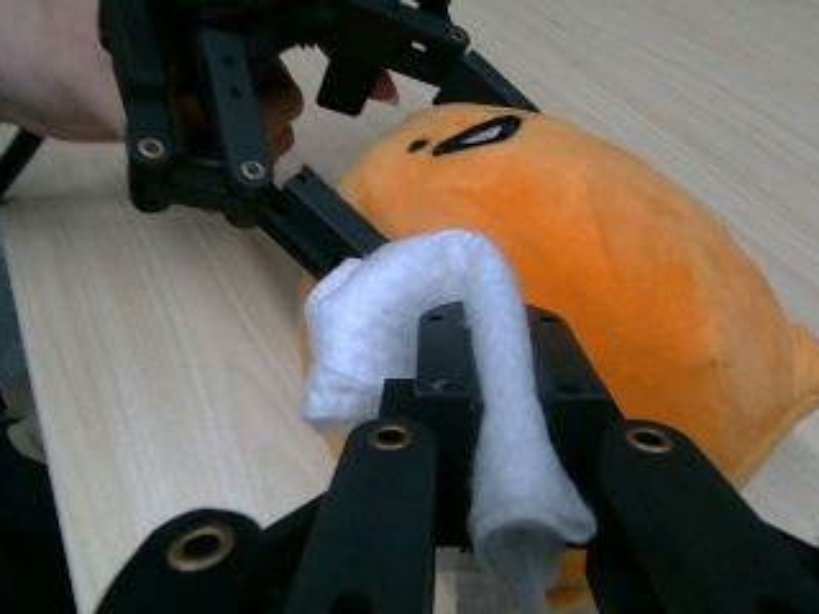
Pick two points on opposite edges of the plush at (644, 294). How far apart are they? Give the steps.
Physical span ≈ 13.2 cm
Opposite edges: (408, 117), (805, 415)
Span in the image = √((805 − 408)² + (415 − 117)²) = 496 px
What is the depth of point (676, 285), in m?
0.122
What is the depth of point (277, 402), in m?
0.207
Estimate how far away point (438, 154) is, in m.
0.142
